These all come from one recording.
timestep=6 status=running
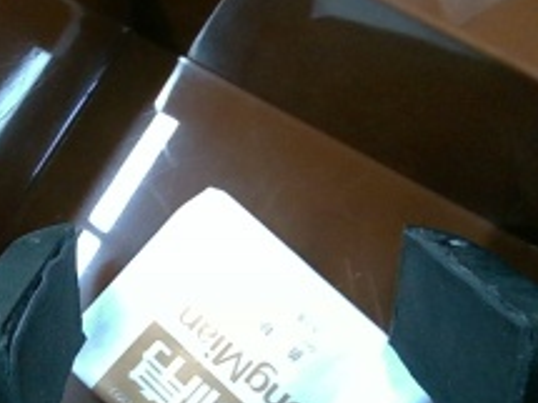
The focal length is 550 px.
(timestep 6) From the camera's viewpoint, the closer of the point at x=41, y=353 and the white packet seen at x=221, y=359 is the point at x=41, y=353.
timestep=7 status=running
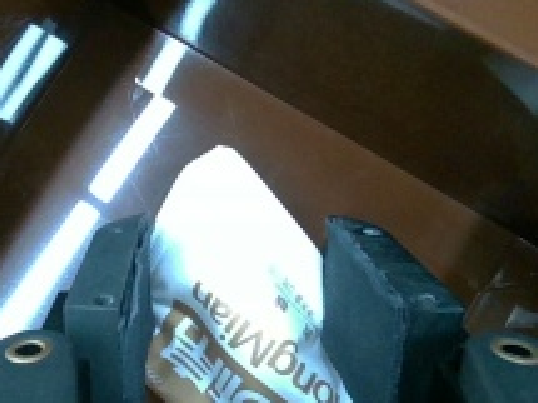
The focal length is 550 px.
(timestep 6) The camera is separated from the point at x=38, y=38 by 9.2 cm.
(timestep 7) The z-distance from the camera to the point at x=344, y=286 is 8.9 cm.
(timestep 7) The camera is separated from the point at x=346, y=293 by 8.8 cm.
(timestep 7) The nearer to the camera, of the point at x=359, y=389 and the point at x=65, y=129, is the point at x=359, y=389.
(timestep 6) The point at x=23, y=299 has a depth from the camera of 6.7 cm.
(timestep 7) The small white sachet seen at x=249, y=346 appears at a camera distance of 9.2 cm.
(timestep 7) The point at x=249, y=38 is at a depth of 10.5 cm.
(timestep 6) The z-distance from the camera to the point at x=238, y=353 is 10.8 cm.
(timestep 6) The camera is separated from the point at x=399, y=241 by 12.3 cm.
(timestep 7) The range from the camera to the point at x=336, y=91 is 10.6 cm.
